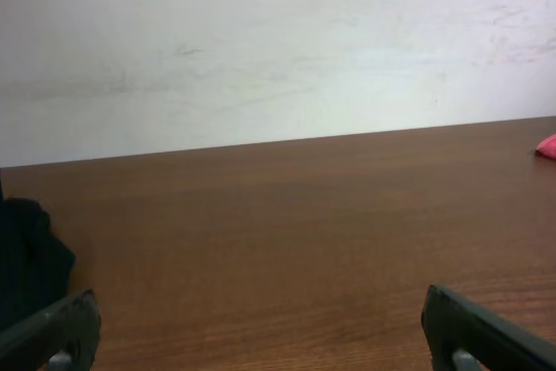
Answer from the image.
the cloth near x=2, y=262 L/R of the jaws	Left
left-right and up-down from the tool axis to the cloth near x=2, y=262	Left by 0.24 m and down by 0.12 m
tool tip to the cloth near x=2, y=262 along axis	0.17 m
